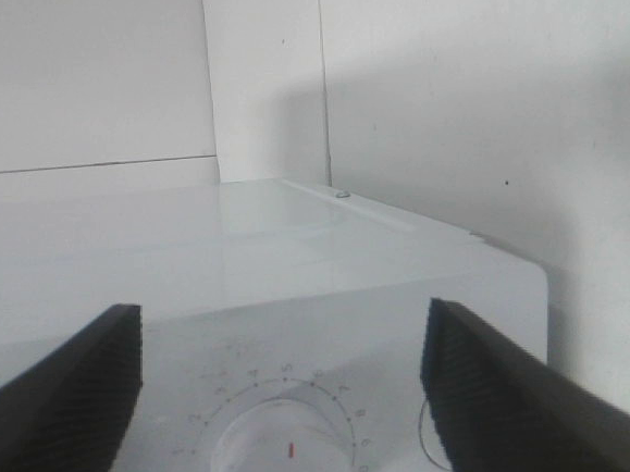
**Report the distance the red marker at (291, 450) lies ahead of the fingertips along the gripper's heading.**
Roughly 6 mm ahead of the tips.

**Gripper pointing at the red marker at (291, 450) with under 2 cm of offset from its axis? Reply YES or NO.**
NO

